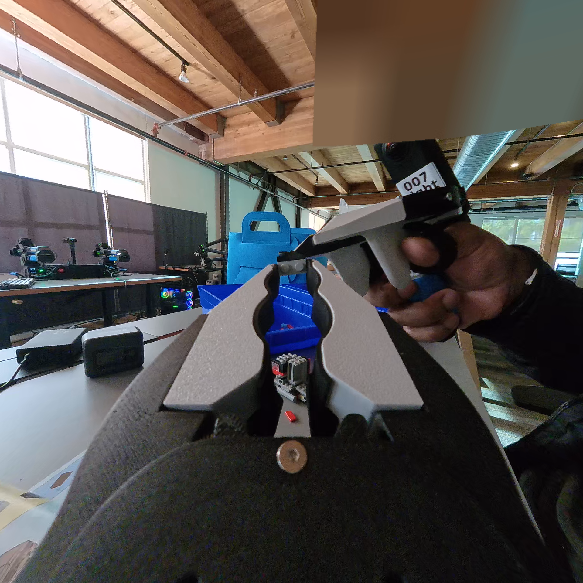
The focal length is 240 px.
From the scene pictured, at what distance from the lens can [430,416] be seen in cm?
6.1

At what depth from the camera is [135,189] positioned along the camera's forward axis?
3937mm

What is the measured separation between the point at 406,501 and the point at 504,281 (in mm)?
229

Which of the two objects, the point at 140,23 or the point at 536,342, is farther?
the point at 140,23

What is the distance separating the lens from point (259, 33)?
2.747 m

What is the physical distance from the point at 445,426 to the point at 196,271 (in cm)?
387.8

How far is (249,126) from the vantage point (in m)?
4.364

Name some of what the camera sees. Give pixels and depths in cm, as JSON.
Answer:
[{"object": "blue bag", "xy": [258, 252], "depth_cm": 82.2}, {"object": "small grey studded plate", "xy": [292, 267], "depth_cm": 13.8}, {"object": "loose red tile", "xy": [291, 416], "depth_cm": 29.0}, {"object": "blue parts bin", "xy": [293, 315], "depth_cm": 62.8}]

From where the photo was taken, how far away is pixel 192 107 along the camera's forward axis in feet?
12.979

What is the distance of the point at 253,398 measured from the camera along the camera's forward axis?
0.071 meters

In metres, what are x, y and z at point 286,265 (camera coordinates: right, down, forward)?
(-0.003, -0.015, 0.136)

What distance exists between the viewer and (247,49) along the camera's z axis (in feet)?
9.735

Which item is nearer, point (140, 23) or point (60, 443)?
point (60, 443)

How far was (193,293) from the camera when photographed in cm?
377.3

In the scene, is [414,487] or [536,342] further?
[536,342]

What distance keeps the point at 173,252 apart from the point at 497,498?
495.3cm

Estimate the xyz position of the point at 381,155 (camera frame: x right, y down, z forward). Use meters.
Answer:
(0.088, -0.133, 0.240)

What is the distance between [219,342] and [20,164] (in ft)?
14.334
